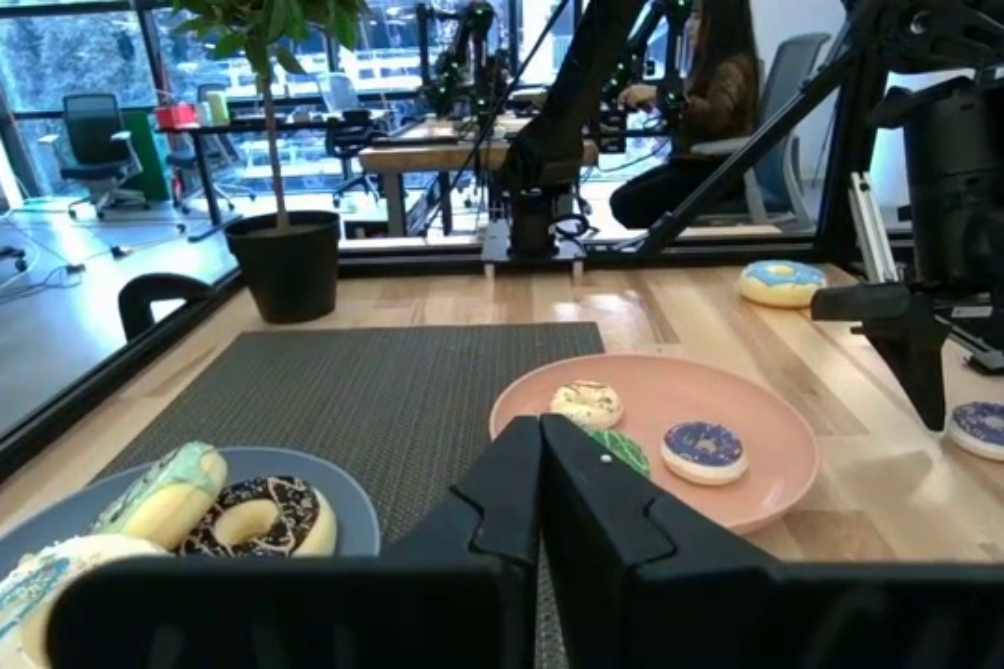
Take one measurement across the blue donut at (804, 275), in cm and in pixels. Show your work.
True span ≈ 7.6 cm
Opposite edges: (744, 273), (822, 273)
Apparent span = 822 − 744 = 78 px
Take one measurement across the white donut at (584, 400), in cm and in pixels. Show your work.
True span ≈ 4.4 cm
Opposite edges: (559, 389), (620, 419)
Apparent span = √((620 − 559)² + (419 − 389)²) = 68 px
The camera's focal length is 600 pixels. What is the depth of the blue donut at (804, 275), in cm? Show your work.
Distance = focal length × true span ÷ apparent span = 600 × 7.6 ÷ 78 = 58.5 cm
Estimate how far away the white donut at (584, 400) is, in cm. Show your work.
Distance = focal length × true span ÷ apparent span = 600 × 4.4 ÷ 68 = 38.8 cm
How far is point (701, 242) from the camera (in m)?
0.727
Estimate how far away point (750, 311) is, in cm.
56.9
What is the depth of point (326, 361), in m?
0.508
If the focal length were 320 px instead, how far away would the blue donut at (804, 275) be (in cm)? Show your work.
Distance = focal length × true span ÷ apparent span = 320 × 7.6 ÷ 78 = 31.2 cm
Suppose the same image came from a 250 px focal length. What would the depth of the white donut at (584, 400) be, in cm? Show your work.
Distance = focal length × true span ÷ apparent span = 250 × 4.4 ÷ 68 = 16.2 cm
